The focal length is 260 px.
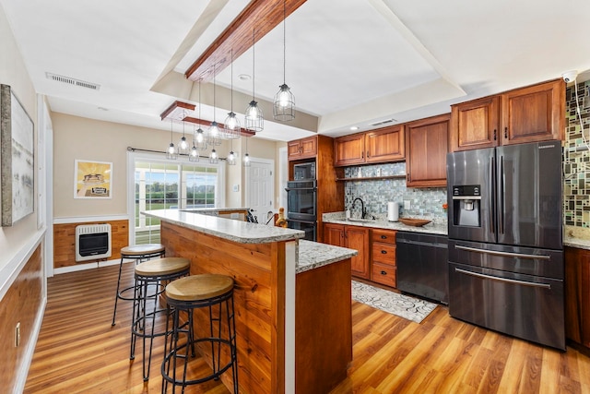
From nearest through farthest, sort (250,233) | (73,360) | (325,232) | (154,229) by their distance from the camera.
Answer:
(250,233), (73,360), (325,232), (154,229)

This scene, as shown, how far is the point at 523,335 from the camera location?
2.29 m

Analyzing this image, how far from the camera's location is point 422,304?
10.0 feet

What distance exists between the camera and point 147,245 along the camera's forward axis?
9.19ft

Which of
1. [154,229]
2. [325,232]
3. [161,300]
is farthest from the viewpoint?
[154,229]

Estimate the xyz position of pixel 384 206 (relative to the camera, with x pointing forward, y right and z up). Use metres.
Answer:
(4.16, 1.45, -0.15)

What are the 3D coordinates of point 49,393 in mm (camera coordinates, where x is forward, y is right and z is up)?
(1701, -1626, -1300)

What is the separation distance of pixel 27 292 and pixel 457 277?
386 centimetres

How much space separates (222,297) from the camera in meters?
1.53

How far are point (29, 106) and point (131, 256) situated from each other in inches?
62.8

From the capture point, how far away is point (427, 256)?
3064 millimetres

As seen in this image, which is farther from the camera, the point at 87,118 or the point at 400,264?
the point at 87,118

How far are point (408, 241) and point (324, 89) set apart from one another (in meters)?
2.16

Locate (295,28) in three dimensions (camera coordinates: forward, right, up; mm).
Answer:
(2043, 4, 1341)

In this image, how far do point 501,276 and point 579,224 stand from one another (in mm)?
940

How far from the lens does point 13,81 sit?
1733 millimetres

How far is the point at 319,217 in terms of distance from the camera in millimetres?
4301

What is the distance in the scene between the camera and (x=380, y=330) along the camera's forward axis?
8.14ft

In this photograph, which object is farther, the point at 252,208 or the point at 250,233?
the point at 252,208

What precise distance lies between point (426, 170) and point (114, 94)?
3822 millimetres

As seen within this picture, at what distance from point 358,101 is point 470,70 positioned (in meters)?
1.54

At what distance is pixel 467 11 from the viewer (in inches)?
59.9

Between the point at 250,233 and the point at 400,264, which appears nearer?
the point at 250,233
